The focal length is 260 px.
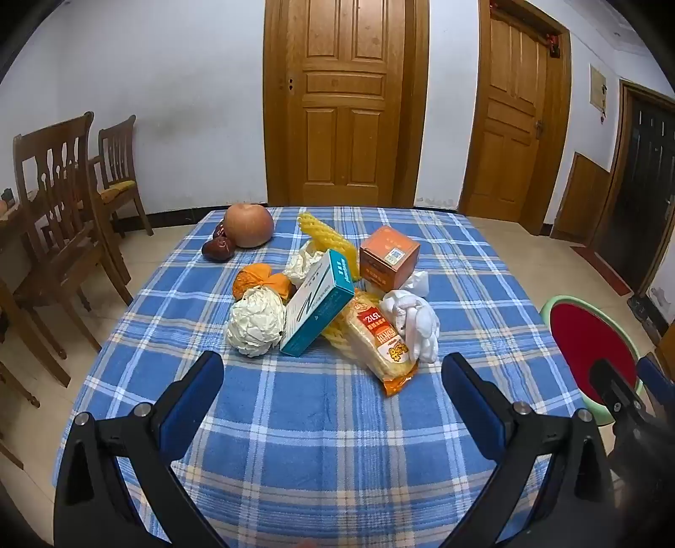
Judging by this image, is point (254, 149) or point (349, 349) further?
point (254, 149)

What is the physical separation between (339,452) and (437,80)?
1745 mm

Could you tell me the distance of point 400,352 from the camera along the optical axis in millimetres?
199

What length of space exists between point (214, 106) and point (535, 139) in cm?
244.9

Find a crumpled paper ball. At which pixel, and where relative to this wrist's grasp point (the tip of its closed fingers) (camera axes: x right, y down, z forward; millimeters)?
(255,321), offset (-63, -1, 69)

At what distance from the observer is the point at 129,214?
1.51 meters

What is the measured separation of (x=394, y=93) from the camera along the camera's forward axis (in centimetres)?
135.8

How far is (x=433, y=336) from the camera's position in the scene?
19.4 cm

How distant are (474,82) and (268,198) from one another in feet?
5.18

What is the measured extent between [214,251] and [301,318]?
0.20 metres

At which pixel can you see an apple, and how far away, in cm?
[248, 226], 34.0 cm

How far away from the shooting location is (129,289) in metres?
1.11

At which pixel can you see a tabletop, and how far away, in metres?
(337,421), 0.176 metres

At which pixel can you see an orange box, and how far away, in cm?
(389,258), 23.0 cm

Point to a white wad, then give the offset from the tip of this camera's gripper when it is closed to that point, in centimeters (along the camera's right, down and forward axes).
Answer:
[411, 321], offset (6.0, -0.2, 6.2)

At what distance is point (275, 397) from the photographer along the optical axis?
0.627 feet

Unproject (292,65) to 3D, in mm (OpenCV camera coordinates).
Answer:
(-274, -1385, 1241)

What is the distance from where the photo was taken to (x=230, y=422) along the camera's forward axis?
16.9cm

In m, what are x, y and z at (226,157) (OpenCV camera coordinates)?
(-0.680, -0.769, 1.402)

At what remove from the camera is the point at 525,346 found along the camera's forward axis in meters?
0.23

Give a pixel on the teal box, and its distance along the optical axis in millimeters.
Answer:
(319,302), 189 millimeters

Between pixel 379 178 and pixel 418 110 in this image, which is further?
pixel 379 178
